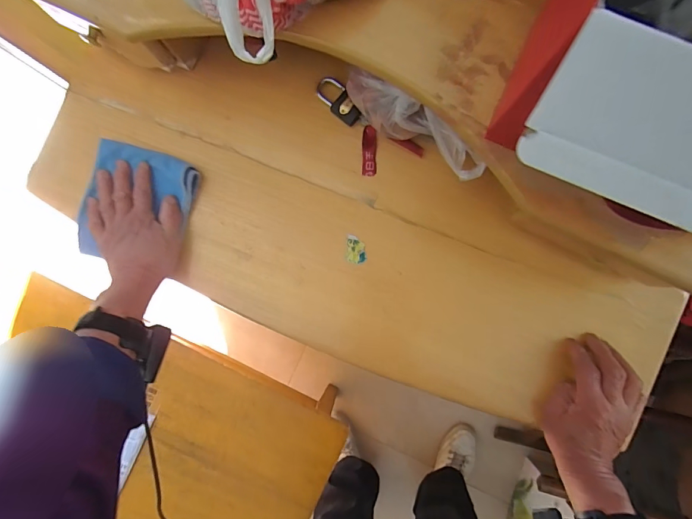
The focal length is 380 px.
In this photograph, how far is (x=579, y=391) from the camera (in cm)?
44.2

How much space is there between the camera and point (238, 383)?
0.838 m

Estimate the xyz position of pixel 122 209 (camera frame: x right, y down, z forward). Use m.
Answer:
(-0.290, -0.065, 0.491)

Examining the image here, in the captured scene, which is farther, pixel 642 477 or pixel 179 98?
pixel 642 477

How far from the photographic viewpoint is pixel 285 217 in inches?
20.06

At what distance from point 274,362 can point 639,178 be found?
1120 mm

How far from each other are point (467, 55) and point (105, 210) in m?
0.471

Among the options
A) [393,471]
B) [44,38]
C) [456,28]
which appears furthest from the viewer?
[393,471]

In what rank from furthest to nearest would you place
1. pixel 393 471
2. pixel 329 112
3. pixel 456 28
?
1. pixel 393 471
2. pixel 329 112
3. pixel 456 28

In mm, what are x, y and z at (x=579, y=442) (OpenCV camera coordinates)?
(261, 205, 425)

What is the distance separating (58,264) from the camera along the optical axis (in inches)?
63.16

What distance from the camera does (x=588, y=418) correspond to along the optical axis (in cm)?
42.2

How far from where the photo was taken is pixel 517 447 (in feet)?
3.760

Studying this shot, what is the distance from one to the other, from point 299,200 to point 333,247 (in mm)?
79

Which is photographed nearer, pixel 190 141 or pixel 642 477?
pixel 190 141

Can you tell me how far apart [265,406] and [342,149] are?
24.01 inches

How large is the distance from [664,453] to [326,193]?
3.282 feet

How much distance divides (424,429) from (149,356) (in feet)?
3.198

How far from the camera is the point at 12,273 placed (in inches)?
59.83

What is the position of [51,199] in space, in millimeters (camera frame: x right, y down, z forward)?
(-400, -81, 514)

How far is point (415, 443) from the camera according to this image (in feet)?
3.875

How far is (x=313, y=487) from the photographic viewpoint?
2.718 feet

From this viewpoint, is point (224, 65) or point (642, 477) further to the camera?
point (642, 477)
